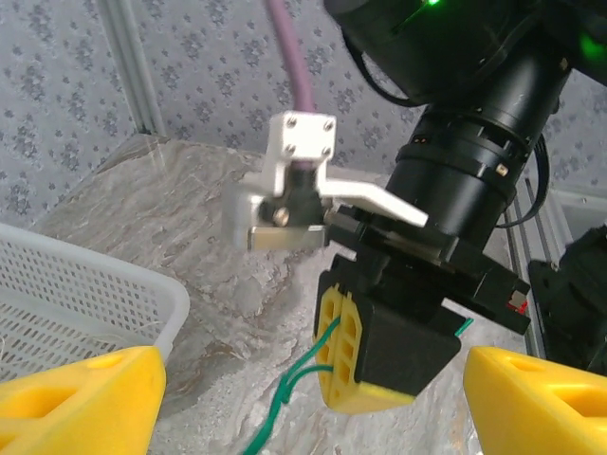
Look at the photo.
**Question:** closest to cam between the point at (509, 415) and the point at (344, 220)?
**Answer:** point at (509, 415)

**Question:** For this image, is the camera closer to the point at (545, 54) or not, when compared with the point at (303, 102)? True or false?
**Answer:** false

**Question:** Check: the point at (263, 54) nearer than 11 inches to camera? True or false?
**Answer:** false

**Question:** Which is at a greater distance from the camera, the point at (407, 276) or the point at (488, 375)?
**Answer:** point at (407, 276)

